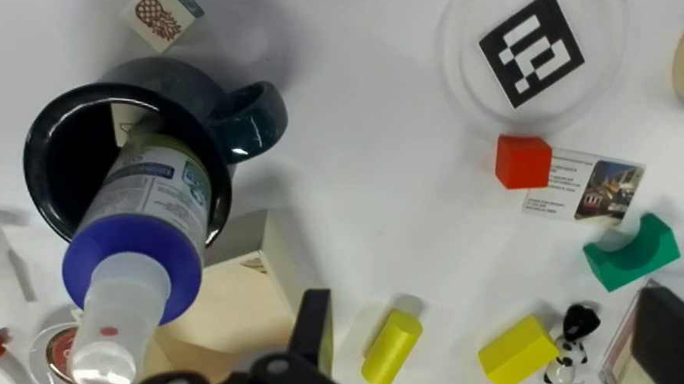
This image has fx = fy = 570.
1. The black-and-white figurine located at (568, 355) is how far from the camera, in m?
Approximately 0.495 m
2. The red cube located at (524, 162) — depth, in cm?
Approximately 38.6 cm
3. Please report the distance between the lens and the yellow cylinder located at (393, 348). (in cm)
Approximately 46.2 cm
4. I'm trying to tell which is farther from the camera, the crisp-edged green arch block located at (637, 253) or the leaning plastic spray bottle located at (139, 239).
The crisp-edged green arch block
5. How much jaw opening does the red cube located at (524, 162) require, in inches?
Approximately 1.5 in
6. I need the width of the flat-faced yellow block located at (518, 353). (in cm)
Approximately 4.1 cm
